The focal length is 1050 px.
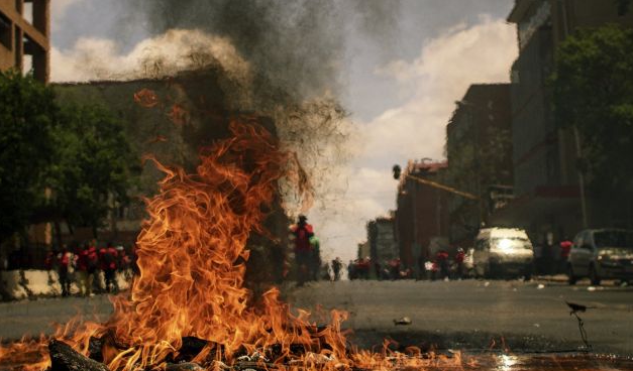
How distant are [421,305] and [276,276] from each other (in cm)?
833

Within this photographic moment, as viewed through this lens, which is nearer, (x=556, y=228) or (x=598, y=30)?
(x=598, y=30)

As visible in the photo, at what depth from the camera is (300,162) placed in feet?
32.8

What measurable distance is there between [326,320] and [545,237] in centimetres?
4512

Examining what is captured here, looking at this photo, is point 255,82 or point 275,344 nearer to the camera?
point 275,344

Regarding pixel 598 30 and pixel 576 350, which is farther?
pixel 598 30

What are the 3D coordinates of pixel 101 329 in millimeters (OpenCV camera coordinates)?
(-1688, 1128, 8310)

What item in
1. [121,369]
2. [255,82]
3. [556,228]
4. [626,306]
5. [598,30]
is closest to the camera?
[121,369]

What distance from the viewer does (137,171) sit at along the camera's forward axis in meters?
52.6

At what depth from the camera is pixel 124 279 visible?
4579 centimetres

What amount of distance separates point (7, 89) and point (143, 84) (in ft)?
87.8

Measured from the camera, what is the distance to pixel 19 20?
188ft

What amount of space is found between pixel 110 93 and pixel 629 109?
29892 mm

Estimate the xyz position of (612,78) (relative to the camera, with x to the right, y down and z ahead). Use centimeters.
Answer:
(1210, -440, 4262)

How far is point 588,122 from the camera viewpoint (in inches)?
1659

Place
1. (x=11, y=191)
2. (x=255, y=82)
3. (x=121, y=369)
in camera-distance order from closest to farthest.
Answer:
(x=121, y=369)
(x=255, y=82)
(x=11, y=191)

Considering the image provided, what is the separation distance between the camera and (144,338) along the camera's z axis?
309 inches

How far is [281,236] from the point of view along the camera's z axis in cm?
1140

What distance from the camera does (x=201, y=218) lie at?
880 centimetres

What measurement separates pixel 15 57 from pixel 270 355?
5187 cm

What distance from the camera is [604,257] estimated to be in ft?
106

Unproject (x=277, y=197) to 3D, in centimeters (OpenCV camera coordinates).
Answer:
(-37, 11, 991)

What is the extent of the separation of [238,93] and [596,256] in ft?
80.0
